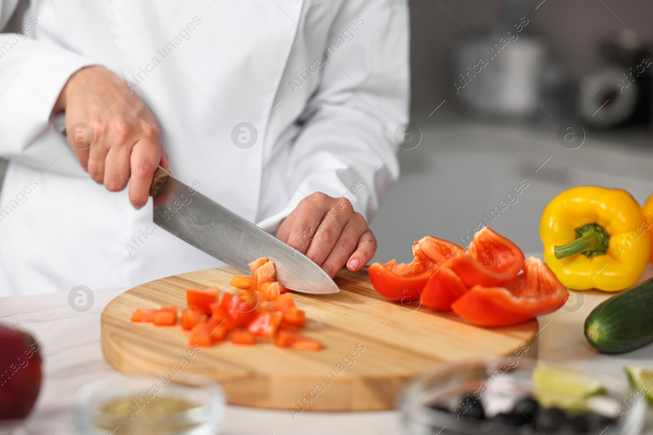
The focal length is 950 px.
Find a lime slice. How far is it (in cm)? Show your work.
Position in the image: (563, 387)
Endpoints: (531, 381), (604, 393)
Span in the image = sqrt((604 - 531)^2 + (393 - 381)^2) = 74 px
Actual span ≈ 4.7 cm
Distance = focal length * actual span / span in the image = 950 * 4.7 / 74 = 60.3 cm
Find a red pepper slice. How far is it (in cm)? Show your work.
Position in the image: (514, 297)
Endpoints: (454, 312), (562, 284)
Span in the image = sqrt((562 - 454)^2 + (312 - 284)^2) = 112 px
Actual span ≈ 9.1 cm
Distance = focal length * actual span / span in the image = 950 * 9.1 / 112 = 77.2 cm
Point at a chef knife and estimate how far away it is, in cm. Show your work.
Position in the image: (230, 235)
Endpoints: (149, 191), (336, 291)
Span in the image = sqrt((336 - 149)^2 + (291 - 191)^2) = 212 px
Actual span ≈ 19.9 cm
Distance = focal length * actual span / span in the image = 950 * 19.9 / 212 = 89.2 cm
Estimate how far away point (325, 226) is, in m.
0.914
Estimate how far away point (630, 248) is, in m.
0.918
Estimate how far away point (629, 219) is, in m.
0.924
